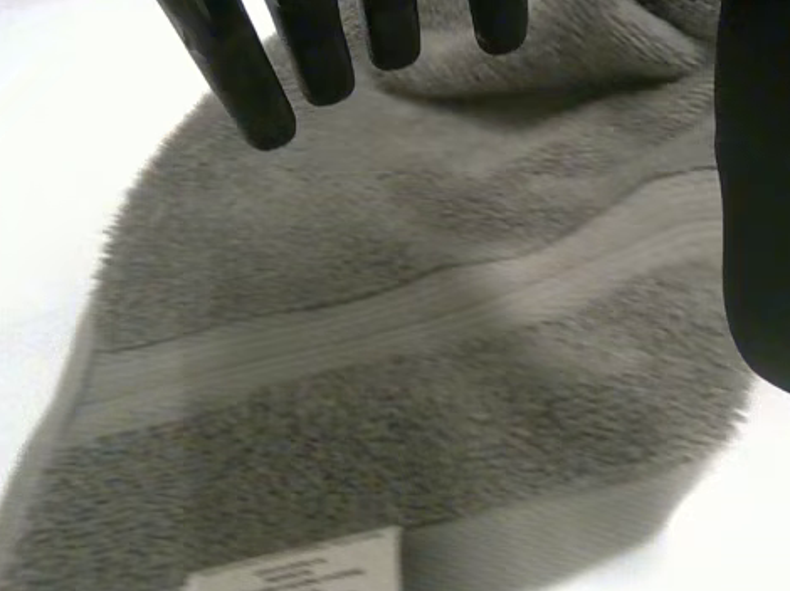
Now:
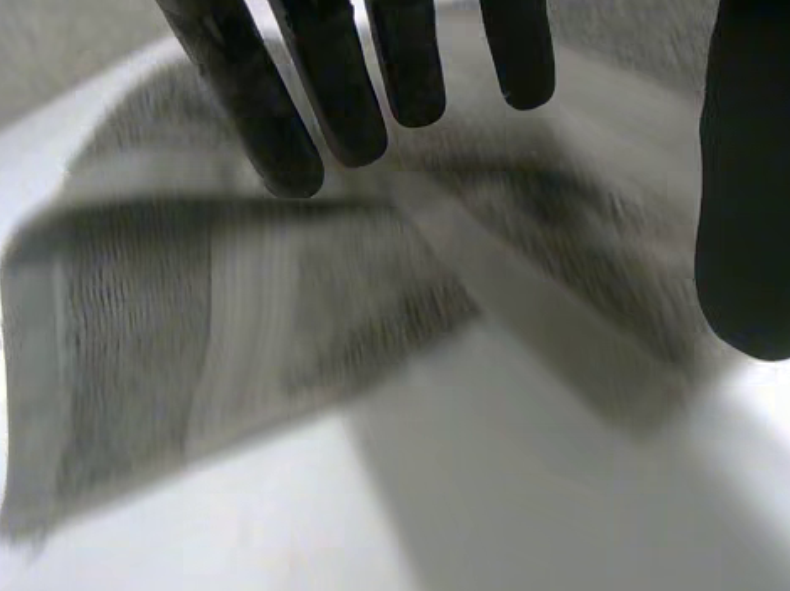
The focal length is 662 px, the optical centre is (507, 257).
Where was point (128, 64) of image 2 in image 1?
out of view
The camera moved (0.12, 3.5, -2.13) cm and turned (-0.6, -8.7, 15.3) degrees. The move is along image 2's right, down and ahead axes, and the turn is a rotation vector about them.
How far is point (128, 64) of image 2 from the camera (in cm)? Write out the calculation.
Same point in image 1: out of view, so can't triangulate
Estimated depth ≈ 66.1 cm
